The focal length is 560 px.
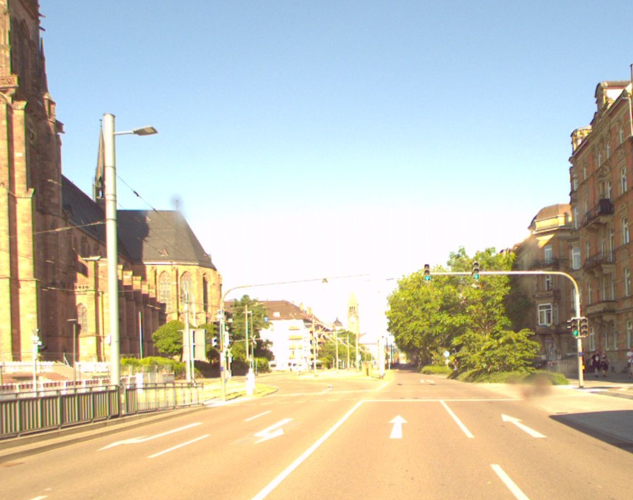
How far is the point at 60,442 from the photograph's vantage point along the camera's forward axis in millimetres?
12804

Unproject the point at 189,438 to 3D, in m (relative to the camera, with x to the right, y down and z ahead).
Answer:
(-2.85, 4.28, 12.81)

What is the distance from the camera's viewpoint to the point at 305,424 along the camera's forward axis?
1394 centimetres

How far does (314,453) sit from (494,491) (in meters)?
3.95

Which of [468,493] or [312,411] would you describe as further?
[312,411]

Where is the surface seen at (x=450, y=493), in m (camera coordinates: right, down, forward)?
(1.56, 2.76, 5.94)

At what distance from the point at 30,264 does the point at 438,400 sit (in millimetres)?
58362

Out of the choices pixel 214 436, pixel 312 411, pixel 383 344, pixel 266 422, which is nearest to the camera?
pixel 214 436

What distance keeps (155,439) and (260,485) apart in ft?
22.6

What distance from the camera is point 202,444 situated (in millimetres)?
11457

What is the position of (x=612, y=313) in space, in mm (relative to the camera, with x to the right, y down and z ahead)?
(21905, 4371, 38332)

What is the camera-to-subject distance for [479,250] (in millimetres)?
70688

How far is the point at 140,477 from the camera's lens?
8261 mm

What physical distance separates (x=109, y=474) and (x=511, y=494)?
6108 mm

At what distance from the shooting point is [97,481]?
26.2 feet

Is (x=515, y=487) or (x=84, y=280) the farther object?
(x=84, y=280)

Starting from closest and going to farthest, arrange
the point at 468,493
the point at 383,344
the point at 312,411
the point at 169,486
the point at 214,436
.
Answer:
the point at 468,493
the point at 169,486
the point at 214,436
the point at 312,411
the point at 383,344

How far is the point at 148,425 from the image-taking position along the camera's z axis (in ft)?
54.0

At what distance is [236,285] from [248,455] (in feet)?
59.1

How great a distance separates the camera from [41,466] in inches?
402

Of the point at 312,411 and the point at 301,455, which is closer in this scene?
the point at 301,455

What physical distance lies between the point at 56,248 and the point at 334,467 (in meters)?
73.8

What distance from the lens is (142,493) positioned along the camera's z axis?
693 cm
